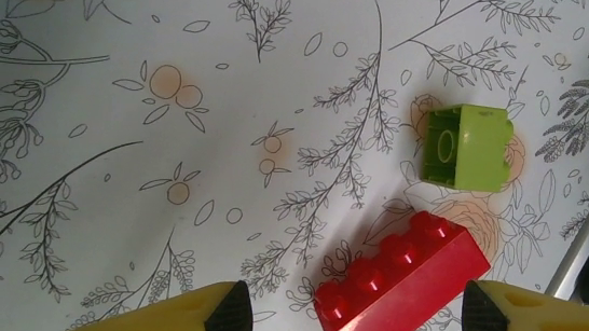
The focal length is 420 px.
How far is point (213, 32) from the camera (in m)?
0.16
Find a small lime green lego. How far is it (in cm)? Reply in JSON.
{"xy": [466, 145], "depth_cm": 15.3}
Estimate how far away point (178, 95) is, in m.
0.16
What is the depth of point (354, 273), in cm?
16.3
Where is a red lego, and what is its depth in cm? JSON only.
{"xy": [401, 289], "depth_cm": 14.9}
